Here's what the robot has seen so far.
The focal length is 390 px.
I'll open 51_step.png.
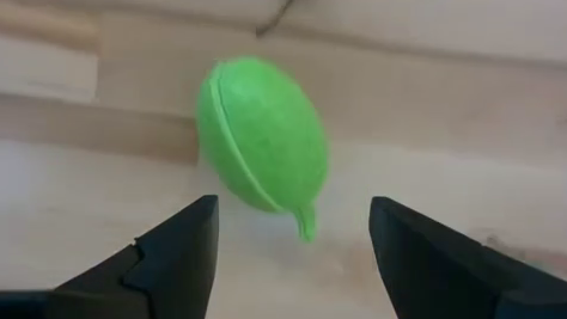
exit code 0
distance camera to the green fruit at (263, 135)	14.7 centimetres
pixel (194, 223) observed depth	8.5 centimetres
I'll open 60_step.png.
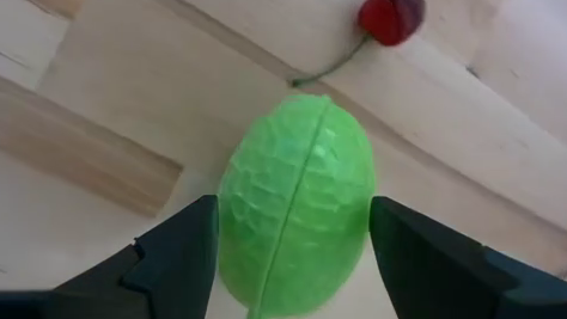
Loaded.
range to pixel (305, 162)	10.6 centimetres
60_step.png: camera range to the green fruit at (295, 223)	10.5 centimetres
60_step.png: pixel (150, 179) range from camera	13.1 centimetres
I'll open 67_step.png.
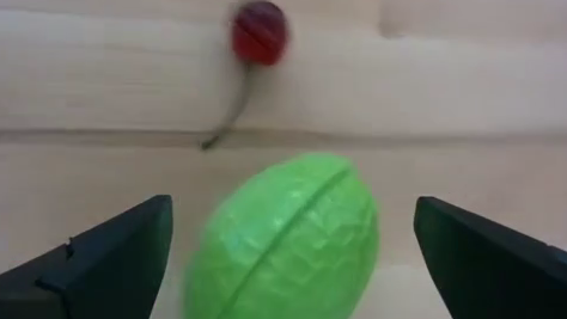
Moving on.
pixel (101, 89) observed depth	12.6 centimetres
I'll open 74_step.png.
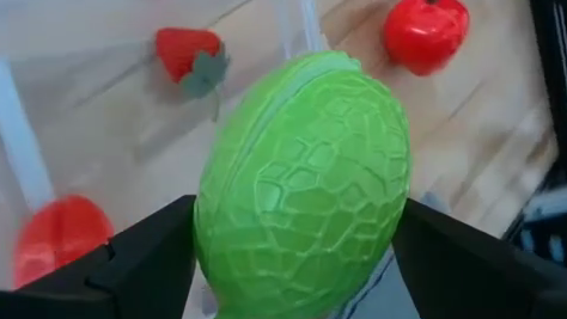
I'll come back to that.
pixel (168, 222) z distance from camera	8.6 centimetres
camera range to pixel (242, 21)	23.4 centimetres
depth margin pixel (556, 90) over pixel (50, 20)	29.8 centimetres
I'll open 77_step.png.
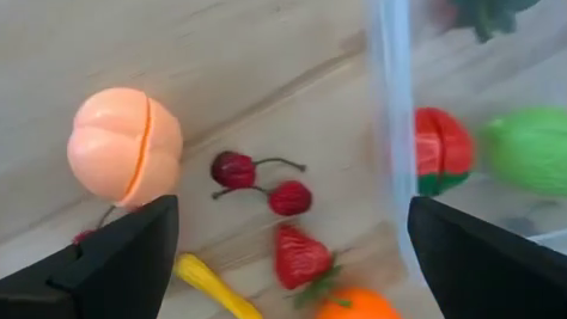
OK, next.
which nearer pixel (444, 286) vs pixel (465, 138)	pixel (444, 286)
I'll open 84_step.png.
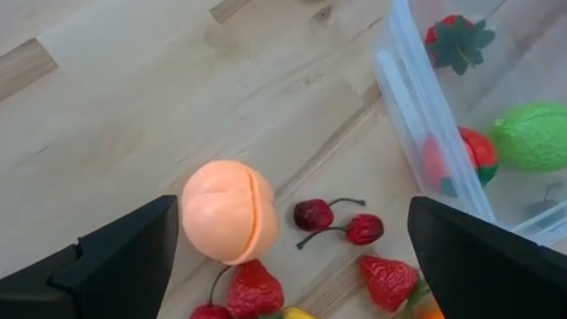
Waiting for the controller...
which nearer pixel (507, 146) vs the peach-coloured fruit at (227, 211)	the peach-coloured fruit at (227, 211)
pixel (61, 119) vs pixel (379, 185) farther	pixel (379, 185)
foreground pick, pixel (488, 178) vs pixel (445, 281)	pixel (445, 281)
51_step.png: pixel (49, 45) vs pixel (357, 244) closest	pixel (49, 45)
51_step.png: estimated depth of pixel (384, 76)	19.2 centimetres
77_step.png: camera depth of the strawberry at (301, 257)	21.3 centimetres
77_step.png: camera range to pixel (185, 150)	21.0 centimetres
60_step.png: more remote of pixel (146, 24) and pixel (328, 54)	pixel (328, 54)
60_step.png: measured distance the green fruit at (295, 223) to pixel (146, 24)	7.9 centimetres
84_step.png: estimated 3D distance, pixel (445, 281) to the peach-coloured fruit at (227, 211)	11.8 centimetres
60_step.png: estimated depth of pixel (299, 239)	10.6 centimetres
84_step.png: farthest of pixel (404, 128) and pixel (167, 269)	pixel (404, 128)
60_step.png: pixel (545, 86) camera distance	18.2 centimetres
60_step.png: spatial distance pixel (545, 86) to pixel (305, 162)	14.1 centimetres
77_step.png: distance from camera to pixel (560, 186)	21.8 centimetres
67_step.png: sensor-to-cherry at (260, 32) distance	12.0 centimetres
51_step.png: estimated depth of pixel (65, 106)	17.8 centimetres
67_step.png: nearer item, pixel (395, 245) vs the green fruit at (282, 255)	the green fruit at (282, 255)
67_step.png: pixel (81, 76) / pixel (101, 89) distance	0.8 centimetres
